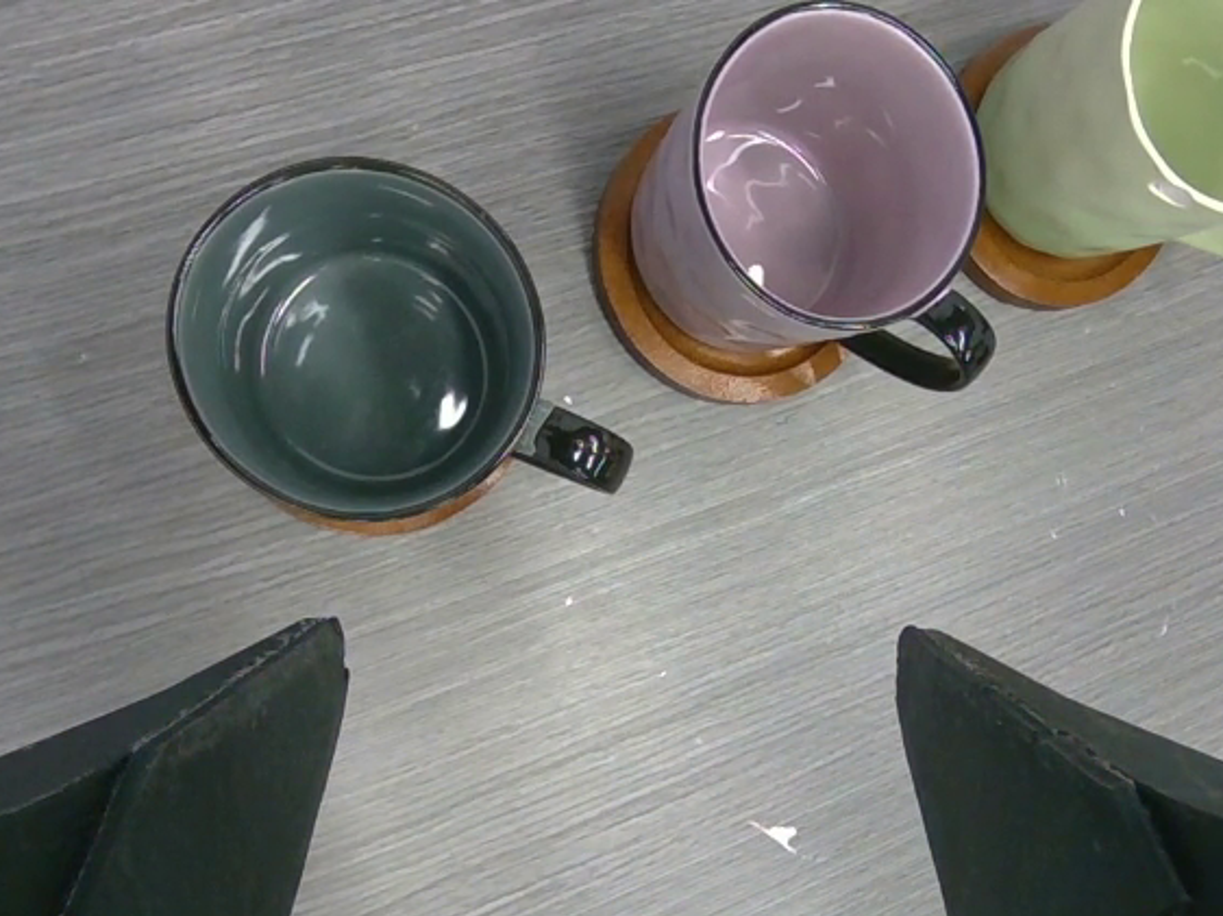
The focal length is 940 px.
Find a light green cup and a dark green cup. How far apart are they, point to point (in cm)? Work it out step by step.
Light green cup: pixel (1167, 109), depth ≈ 33.4 cm
Dark green cup: pixel (353, 325), depth ≈ 30.6 cm
Offset in the image plane ≈ 29.5 cm
Depth offset = 33.4 − 30.6 = 2.8 cm
Total distance = √(offset in the image plane² + depth offset²) = √(29.5² + 2.8²) = 29.6 cm
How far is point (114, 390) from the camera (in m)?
0.306
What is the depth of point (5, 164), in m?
0.294
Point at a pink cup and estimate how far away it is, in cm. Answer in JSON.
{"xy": [814, 172], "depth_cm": 33.5}
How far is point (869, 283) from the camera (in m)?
0.307
